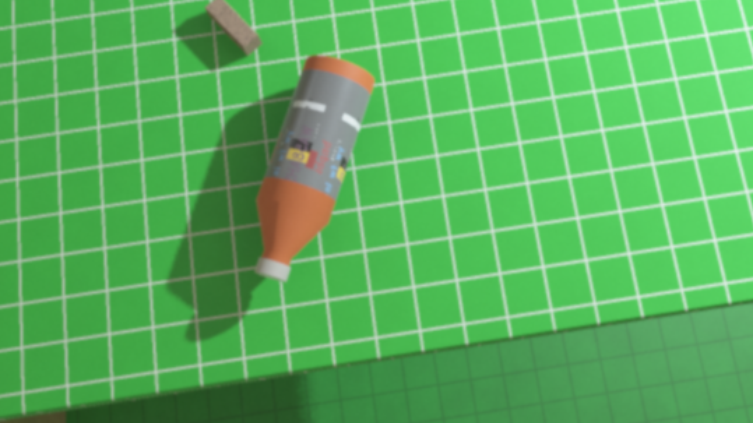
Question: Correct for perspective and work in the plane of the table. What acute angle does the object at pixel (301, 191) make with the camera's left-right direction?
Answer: 73°.

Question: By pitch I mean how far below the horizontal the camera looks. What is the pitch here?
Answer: 77°.

